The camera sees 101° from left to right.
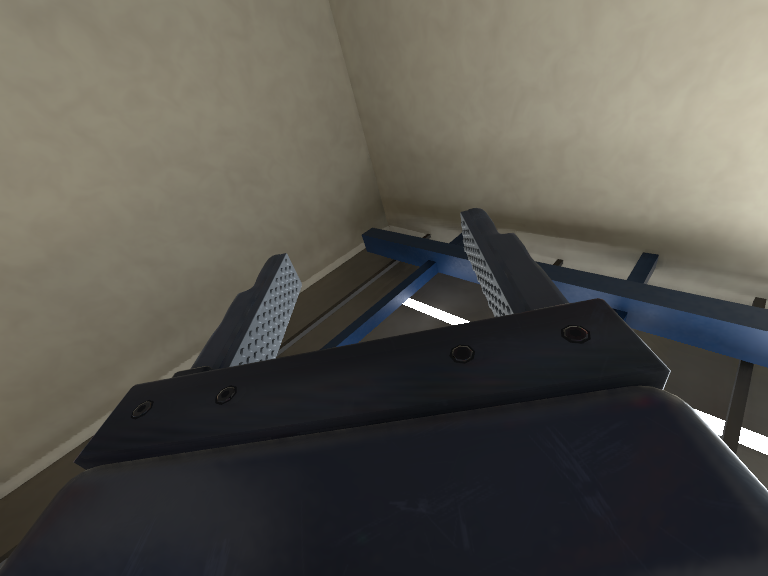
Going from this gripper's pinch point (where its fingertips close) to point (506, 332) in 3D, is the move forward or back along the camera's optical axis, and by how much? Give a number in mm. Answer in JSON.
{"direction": "back", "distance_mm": 92}

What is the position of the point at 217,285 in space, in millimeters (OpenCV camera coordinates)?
(-2680, -40, 5120)

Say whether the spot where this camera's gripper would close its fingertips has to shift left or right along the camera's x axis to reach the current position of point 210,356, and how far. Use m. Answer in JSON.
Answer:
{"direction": "left", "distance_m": 0.051}

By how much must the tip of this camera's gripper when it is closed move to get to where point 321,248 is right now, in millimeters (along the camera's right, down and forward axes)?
(-1232, -763, 6135)

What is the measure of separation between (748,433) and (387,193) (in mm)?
6003

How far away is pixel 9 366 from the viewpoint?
3.747 meters

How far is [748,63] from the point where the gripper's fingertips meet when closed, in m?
4.359

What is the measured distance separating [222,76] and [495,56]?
365.6 cm

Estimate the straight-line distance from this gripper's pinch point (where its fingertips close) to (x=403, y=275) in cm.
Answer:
566.3

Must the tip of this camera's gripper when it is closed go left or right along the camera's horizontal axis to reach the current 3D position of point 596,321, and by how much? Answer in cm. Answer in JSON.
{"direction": "right", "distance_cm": 4.4}

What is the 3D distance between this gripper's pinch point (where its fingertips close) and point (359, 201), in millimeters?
6729

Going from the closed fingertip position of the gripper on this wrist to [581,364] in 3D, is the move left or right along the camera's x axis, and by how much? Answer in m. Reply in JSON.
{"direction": "right", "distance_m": 0.037}

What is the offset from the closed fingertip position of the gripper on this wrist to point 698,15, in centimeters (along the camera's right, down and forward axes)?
(267.0, -229.2, 254.2)

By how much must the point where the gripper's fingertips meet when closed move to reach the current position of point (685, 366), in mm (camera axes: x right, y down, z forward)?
(3028, 806, 3036)

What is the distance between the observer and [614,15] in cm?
303.4

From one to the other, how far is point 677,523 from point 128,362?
19.472 feet

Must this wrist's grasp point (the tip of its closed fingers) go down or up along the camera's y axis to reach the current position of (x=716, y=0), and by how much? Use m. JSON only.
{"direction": "up", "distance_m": 2.326}

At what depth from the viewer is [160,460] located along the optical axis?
0.193 ft

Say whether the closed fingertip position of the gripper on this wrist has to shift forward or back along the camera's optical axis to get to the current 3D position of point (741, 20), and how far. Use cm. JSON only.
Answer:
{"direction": "forward", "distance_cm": 241.0}

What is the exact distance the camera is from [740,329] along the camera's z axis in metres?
2.716
